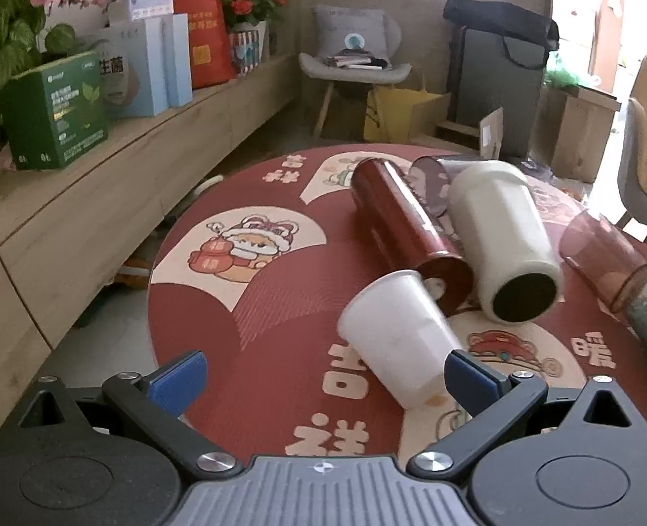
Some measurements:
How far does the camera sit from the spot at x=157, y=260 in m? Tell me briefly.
The depth of the spot at x=157, y=260 is 0.321 metres.

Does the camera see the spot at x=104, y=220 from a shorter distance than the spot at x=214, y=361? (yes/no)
no

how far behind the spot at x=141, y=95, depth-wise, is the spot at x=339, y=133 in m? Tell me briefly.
The spot at x=339, y=133 is farther from the camera than the spot at x=141, y=95 by 1.003 metres.

